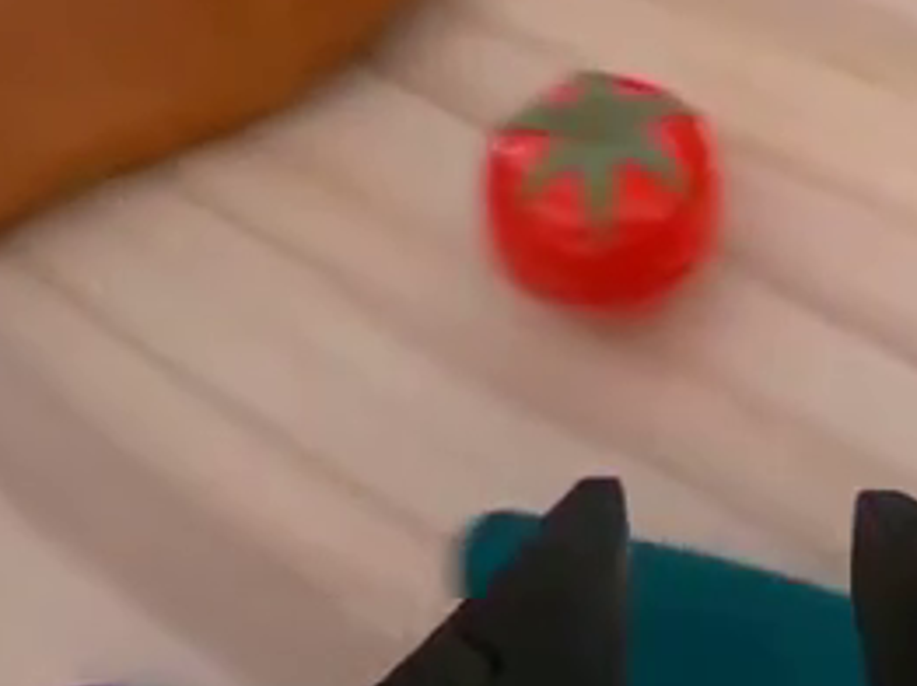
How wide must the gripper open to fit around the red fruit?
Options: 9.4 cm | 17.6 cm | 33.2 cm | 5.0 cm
5.0 cm
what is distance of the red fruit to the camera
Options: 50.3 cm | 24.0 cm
24.0 cm
